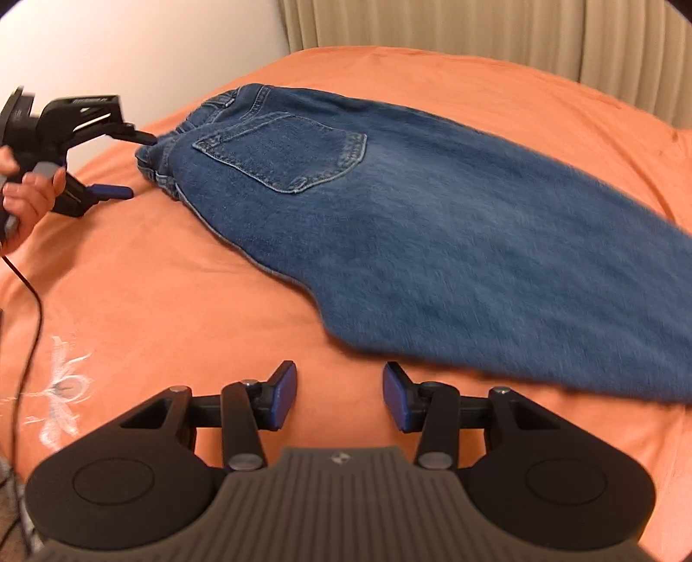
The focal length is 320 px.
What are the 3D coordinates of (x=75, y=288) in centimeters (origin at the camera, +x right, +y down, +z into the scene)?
(-23.2, -0.4, 19.8)

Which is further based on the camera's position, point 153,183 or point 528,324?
point 153,183

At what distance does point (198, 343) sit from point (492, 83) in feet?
1.825

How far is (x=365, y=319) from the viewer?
0.498 feet

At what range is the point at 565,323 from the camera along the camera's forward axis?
0.146 meters

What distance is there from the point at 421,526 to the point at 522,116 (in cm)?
43.2

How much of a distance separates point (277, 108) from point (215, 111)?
73mm

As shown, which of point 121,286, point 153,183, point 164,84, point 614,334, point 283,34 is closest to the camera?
point 614,334

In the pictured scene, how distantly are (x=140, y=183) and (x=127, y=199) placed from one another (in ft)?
0.106

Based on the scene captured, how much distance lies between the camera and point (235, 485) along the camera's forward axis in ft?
0.156

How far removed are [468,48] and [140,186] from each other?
135.7 cm

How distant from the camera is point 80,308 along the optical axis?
0.604 feet

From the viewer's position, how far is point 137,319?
0.177 metres

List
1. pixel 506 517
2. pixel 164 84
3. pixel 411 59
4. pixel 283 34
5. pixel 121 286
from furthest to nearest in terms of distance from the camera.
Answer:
pixel 283 34, pixel 164 84, pixel 411 59, pixel 121 286, pixel 506 517

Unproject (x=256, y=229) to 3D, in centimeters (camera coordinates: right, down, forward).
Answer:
(-5.9, -4.0, 19.6)

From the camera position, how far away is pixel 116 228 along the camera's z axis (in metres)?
0.245

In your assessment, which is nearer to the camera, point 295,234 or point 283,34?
point 295,234

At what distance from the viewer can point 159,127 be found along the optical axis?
40.3 centimetres

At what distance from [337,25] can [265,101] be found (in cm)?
135.0

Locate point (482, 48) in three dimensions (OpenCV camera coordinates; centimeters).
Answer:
(55.6, -102.3, 96.6)

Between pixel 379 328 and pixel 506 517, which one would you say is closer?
pixel 506 517

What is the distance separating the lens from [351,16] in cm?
107.0

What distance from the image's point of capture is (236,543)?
0.115 ft
